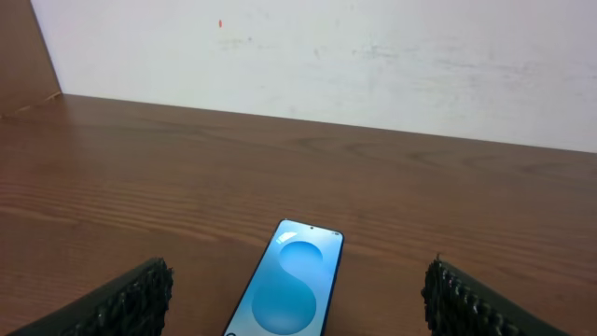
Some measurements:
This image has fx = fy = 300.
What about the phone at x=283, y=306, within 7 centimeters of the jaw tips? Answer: no
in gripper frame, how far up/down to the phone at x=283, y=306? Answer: down 14.8 centimeters
